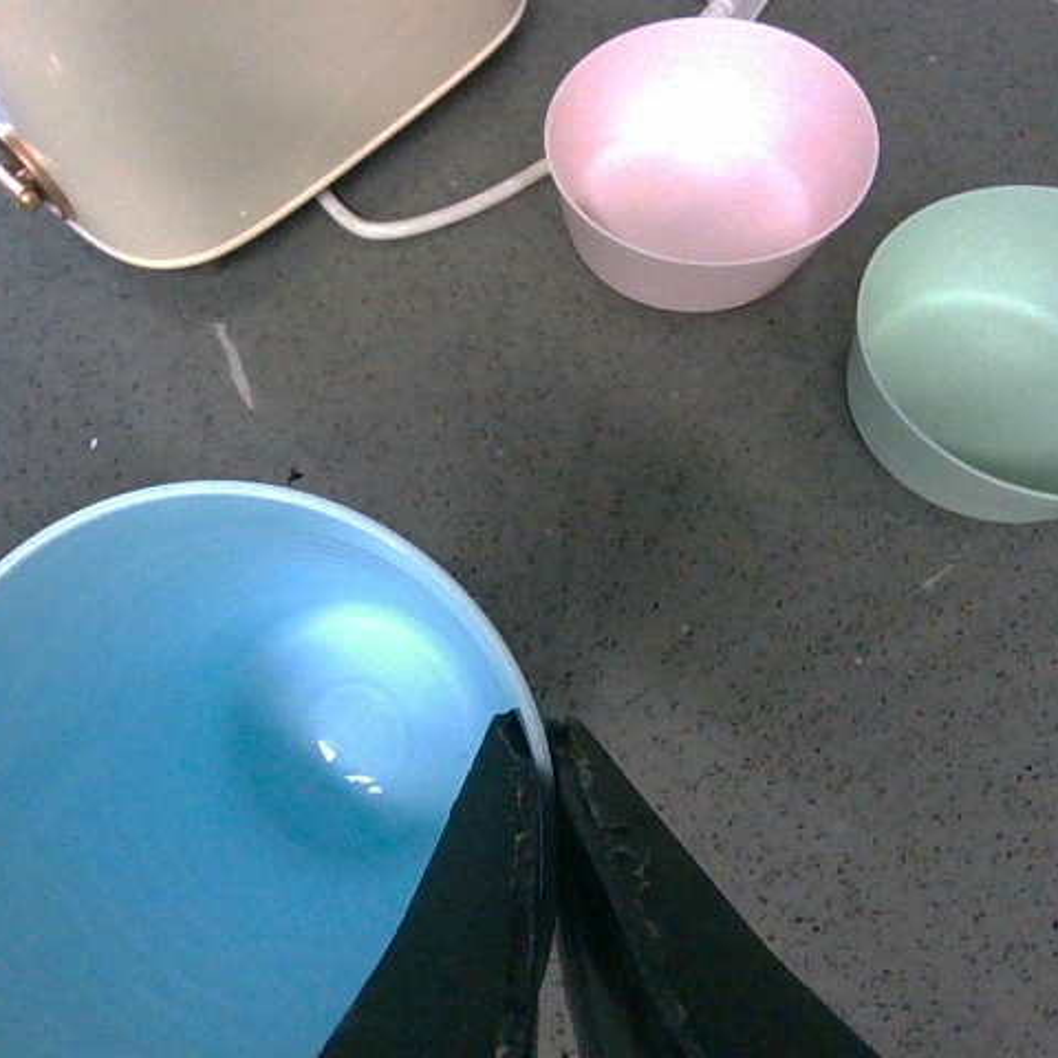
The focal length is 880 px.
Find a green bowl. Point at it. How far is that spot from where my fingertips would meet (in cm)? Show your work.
Where the fingertips would meet: pixel (501, 737), depth ~ 10.0 cm
Green bowl: pixel (995, 364), depth ~ 30.9 cm
Forward = object depth - fingertip depth = 30.9 - 10.0 = 20.9 cm
Right of the fingertips ~ 19.2 cm
Down from the fingertips ~ -8.5 cm
Total distance = sqrt(forward**2 + right**2 + down**2) = sqrt(20.9**2 + 19.2**2 + (-8.5)**2) = 29.6 cm
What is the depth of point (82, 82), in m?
0.27
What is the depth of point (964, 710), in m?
0.28
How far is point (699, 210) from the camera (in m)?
0.35
